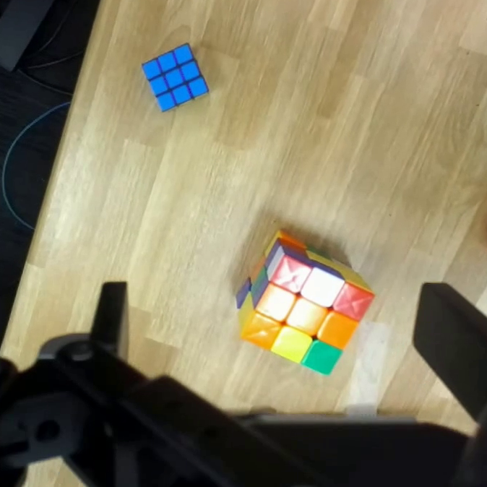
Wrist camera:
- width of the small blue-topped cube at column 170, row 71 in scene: 2.9 centimetres
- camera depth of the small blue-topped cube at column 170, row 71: 29.5 centimetres
